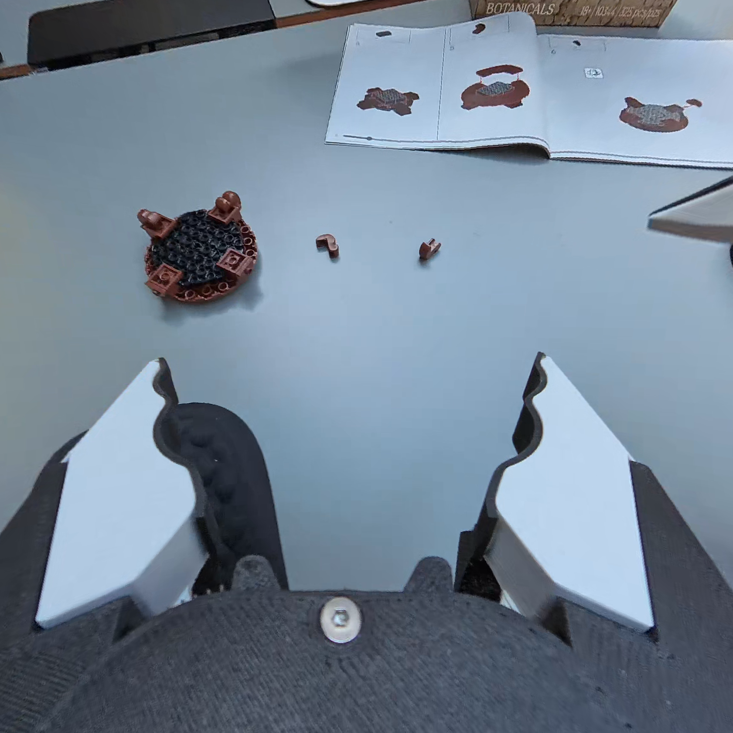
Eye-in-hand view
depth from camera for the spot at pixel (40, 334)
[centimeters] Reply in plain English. The range from the camera to the spot at pixel (40, 334) is 23.3 centimeters.
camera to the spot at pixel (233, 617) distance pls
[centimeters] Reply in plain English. From the viewpoint of this photo, the spot at pixel (233, 617) is 4.9 centimeters away.
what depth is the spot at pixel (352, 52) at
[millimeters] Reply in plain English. The camera sees the spot at pixel (352, 52) at a depth of 361 millimeters.
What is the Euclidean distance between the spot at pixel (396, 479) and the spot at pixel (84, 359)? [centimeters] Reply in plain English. A straight line from the spot at pixel (396, 479) to the spot at pixel (84, 359) would be 21.9 centimeters long.
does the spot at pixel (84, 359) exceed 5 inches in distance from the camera yes
